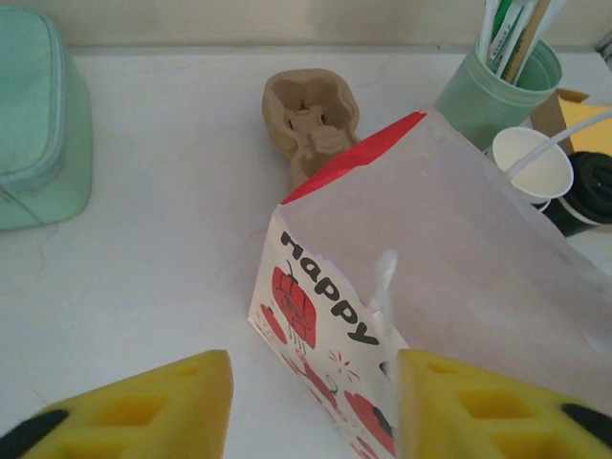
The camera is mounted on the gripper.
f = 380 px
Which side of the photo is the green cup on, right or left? right
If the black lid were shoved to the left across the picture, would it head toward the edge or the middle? the middle
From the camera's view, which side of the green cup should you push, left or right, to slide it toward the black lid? left
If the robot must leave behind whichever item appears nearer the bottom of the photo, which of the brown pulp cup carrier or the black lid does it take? the brown pulp cup carrier
